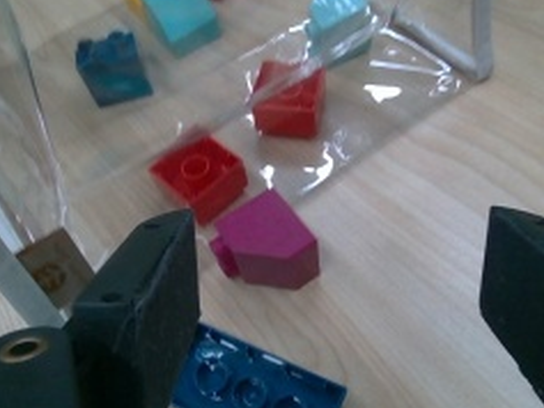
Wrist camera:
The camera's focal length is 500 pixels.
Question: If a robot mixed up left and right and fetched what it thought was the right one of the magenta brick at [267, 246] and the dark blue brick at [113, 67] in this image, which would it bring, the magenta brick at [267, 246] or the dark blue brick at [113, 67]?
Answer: The dark blue brick

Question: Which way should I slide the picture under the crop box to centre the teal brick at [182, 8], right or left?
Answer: Right

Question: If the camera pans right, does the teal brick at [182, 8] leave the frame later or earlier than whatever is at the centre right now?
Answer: Earlier

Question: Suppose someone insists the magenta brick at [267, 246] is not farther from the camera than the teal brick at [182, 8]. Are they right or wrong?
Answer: Right

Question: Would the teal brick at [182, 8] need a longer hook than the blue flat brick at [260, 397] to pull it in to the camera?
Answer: Yes

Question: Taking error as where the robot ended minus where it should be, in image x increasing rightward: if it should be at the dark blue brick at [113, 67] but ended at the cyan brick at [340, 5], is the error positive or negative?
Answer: Positive

